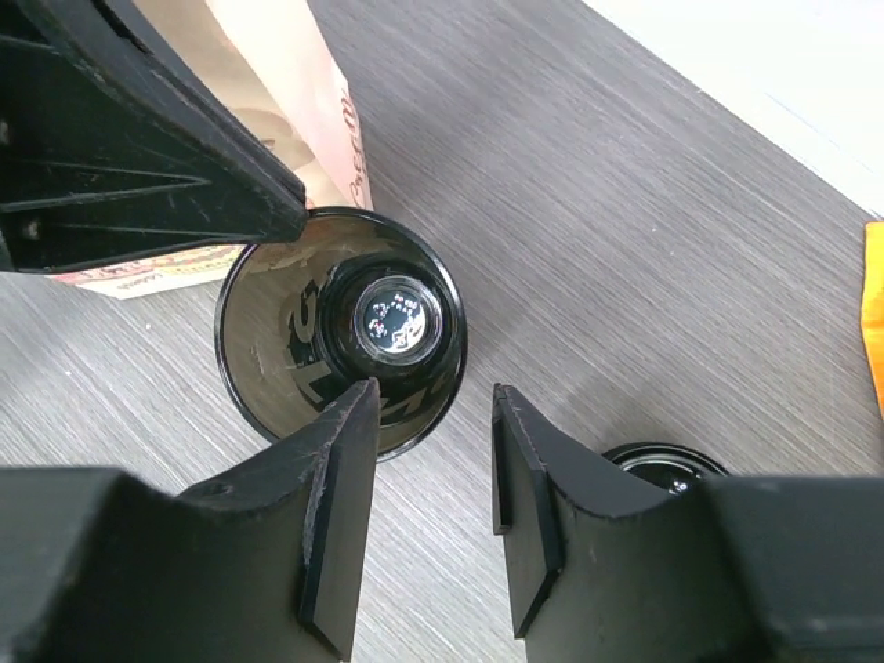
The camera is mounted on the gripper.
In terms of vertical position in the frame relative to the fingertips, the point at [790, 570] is further down.
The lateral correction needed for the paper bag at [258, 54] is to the left.
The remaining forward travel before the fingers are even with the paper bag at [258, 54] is 0.13 m.
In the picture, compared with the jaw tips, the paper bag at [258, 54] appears higher.
